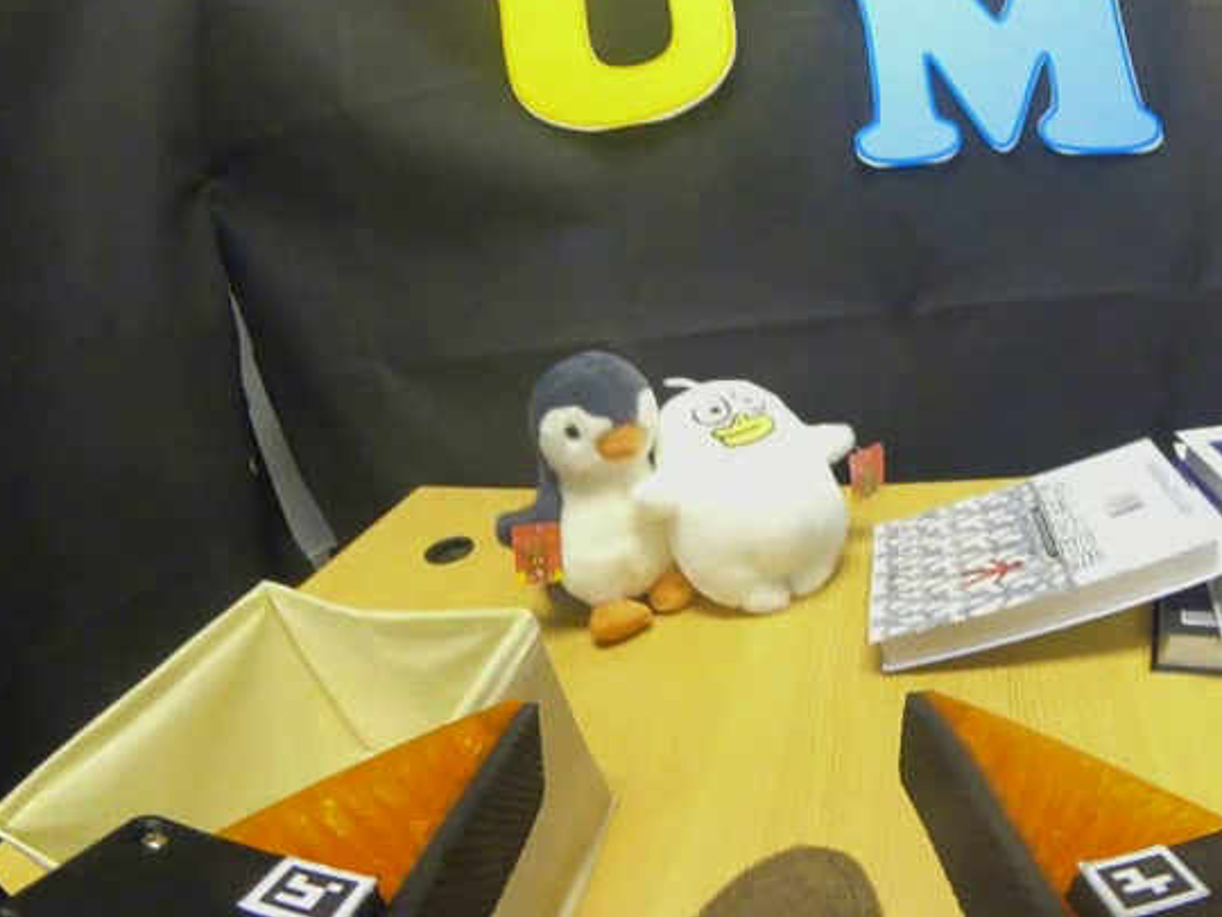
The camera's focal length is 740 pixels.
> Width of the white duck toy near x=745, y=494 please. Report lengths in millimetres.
Approximately 160 millimetres.
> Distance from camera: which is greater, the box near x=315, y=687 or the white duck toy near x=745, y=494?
The white duck toy is the farther one.
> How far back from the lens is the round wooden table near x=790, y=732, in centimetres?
Looks like 43.5 centimetres.
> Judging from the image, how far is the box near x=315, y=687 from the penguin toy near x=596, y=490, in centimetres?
Close to 26.7 centimetres.
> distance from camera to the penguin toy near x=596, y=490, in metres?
0.555 metres or so.
